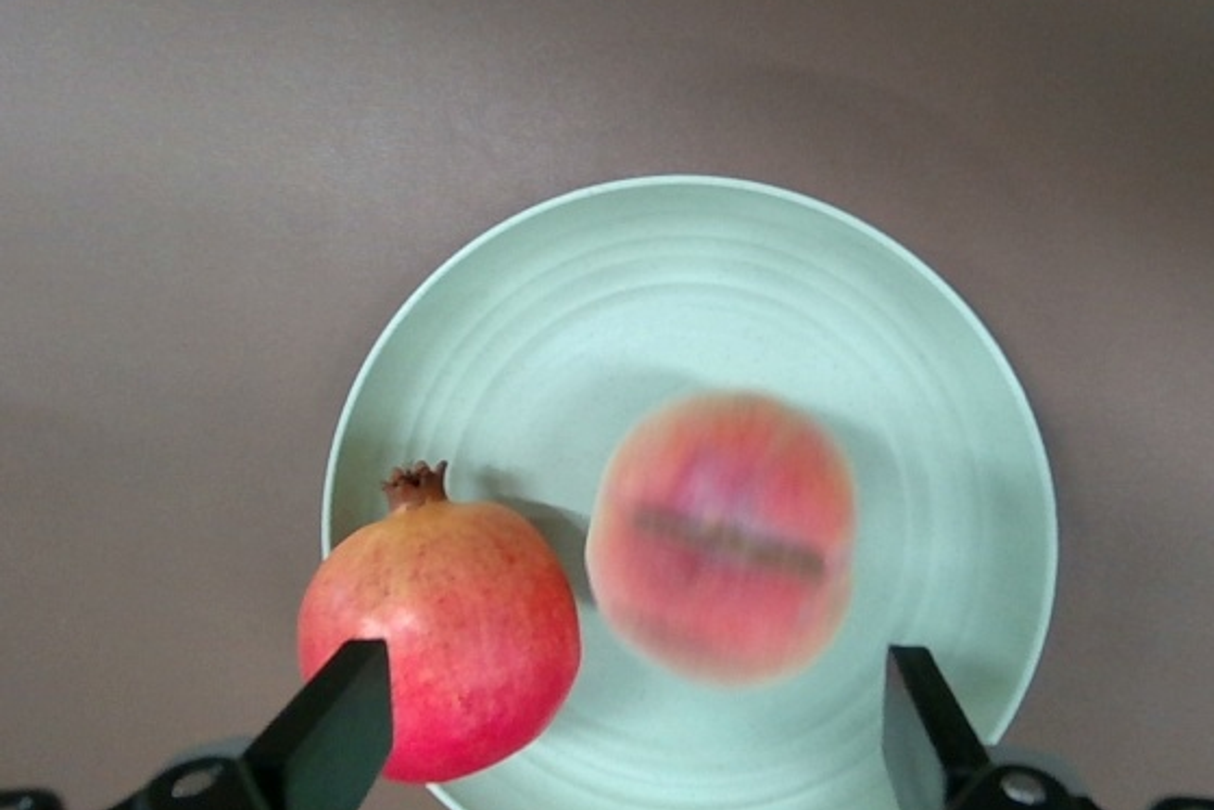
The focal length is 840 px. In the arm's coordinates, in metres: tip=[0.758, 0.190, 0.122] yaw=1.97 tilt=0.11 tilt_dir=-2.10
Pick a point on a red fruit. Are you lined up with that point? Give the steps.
Red fruit: pixel (465, 593)
Where the gripper would land: (681, 548)
Offset right in the picture ≈ -0.054 m
Offset up in the picture ≈ -0.003 m
Picture right, in the arm's axes = (cos(yaw), sin(yaw)) = (cos(1.97), sin(1.97)) = (-0.389, 0.921)
Picture up, in the arm's axes = (-sin(yaw), cos(yaw)) = (-0.921, -0.389)
Move = offset right × picture right + offset up × picture up = -0.054 × (-0.389, 0.921) + (-0.003) × (-0.921, -0.389) = (0.024, -0.049) m
New position = tip + move = (0.758, 0.190) + (0.024, -0.049) = (0.782, 0.141) m
Length of the move = √(0.024² + (-0.049)²) = 0.055 m
Lined up (within 0.02 m)? 0.055 ≥ 0.02, so no
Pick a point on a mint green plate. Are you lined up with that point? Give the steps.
Mint green plate: pixel (620, 298)
Where the gripper would land: (681, 548)
Offset right in the picture ≈ -0.021 m
Offset up in the picture ≈ 0.076 m
Picture right, in the arm's axes = (cos(yaw), sin(yaw)) = (cos(1.97), sin(1.97)) = (-0.389, 0.921)
Picture up, in the arm's axes = (-sin(yaw), cos(yaw)) = (-0.921, -0.389)
Move = offset right × picture right + offset up × picture up = -0.021 × (-0.389, 0.921) + 0.076 × (-0.921, -0.389) = (-0.062, -0.049) m
New position = tip + move = (0.758, 0.190) + (-0.062, -0.049) = (0.696, 0.141) m
Length of the move = √((-0.062)² + (-0.049)²) = 0.079 m
Lined up (within 0.02 m)? 0.079 ≥ 0.02, so no
